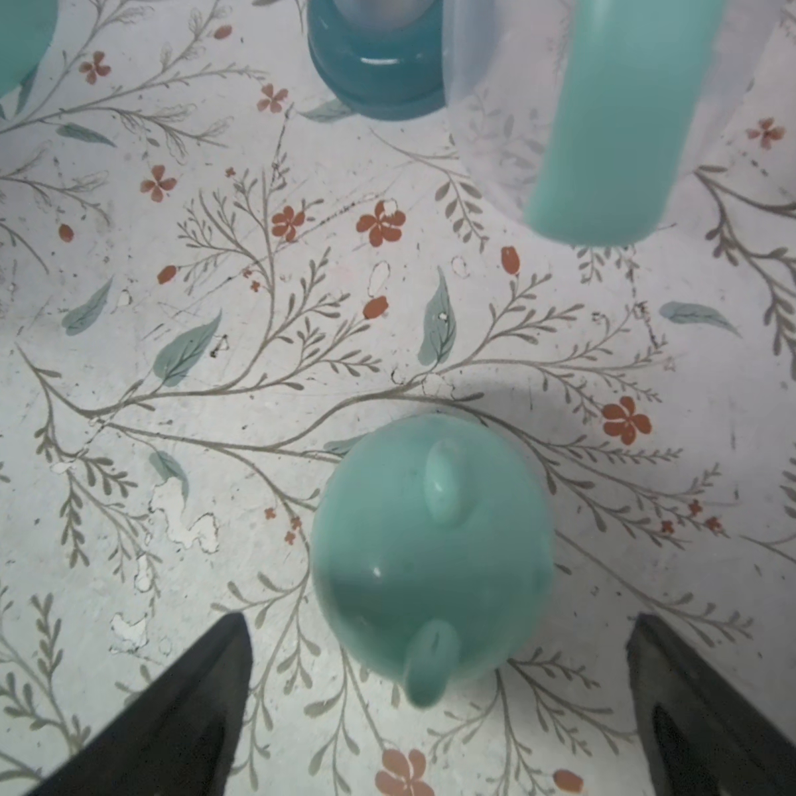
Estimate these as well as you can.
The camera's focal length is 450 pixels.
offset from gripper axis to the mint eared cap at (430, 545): 0.3 cm left / 1.8 cm up
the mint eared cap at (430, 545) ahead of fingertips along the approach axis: 0.8 cm
